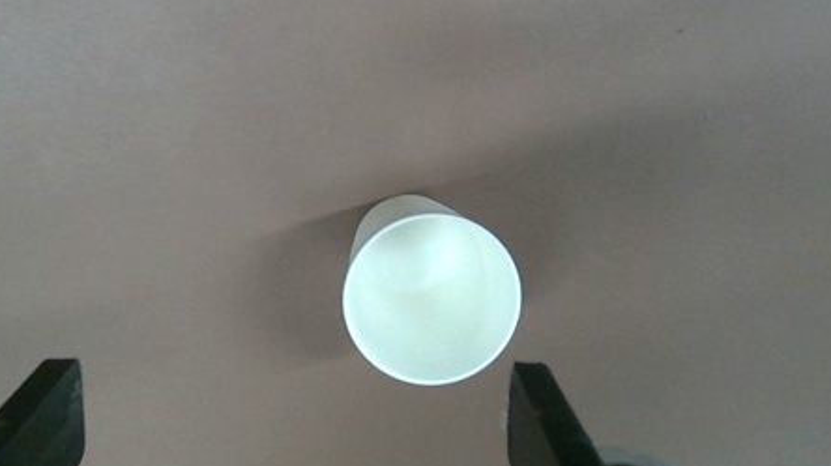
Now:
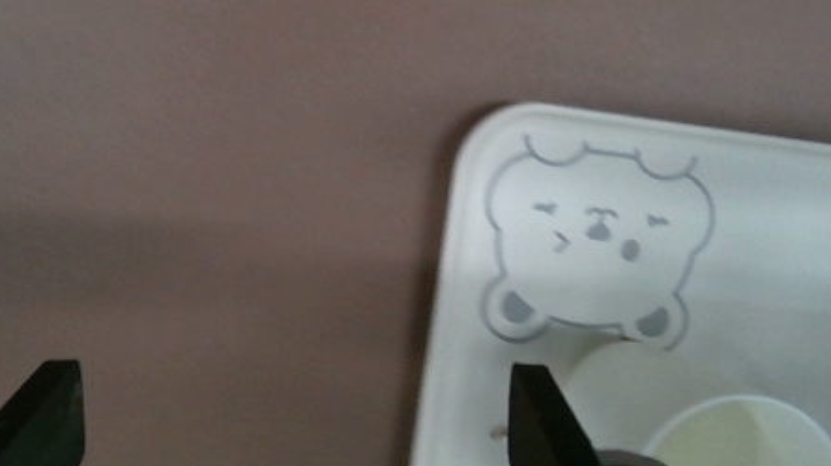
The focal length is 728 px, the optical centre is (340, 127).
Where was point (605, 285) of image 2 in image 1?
out of view
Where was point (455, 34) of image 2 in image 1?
out of view
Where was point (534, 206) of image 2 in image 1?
out of view
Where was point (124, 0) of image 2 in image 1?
out of view
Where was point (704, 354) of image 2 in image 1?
out of view
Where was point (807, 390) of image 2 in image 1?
out of view
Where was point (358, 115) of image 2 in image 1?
out of view
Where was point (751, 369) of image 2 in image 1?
out of view
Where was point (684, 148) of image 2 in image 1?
out of view
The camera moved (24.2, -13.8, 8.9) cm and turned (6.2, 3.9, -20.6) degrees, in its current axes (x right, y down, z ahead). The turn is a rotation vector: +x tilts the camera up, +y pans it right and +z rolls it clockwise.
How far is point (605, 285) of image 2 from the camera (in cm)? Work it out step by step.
Match in image 1: out of view, so can't triangulate
Depth by eye ≈ 31.5 cm
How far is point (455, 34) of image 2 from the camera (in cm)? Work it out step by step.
Match in image 1: out of view, so can't triangulate
Depth by eye ≈ 30.8 cm
